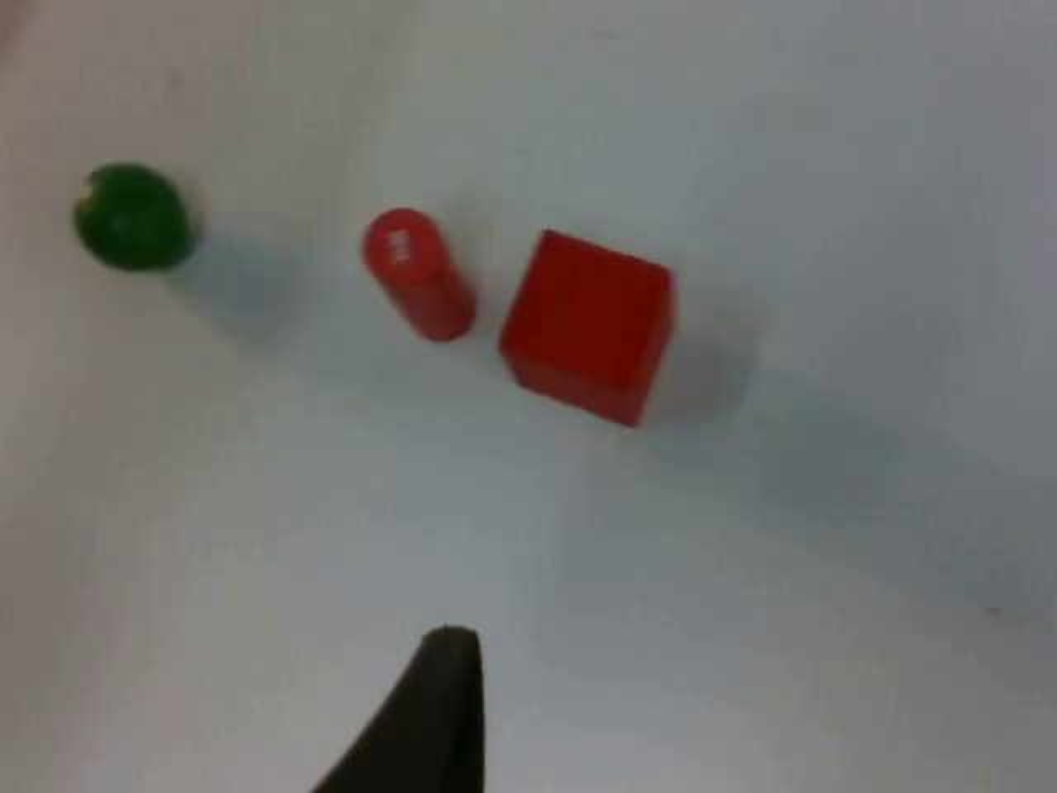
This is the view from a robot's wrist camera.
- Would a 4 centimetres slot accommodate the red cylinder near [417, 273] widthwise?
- Yes
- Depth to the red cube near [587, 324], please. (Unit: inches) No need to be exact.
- About 13 inches
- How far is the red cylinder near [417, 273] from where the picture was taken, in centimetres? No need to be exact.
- About 34 centimetres
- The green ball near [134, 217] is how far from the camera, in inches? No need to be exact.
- About 15 inches
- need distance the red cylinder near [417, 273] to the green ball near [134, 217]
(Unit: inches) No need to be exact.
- About 5 inches
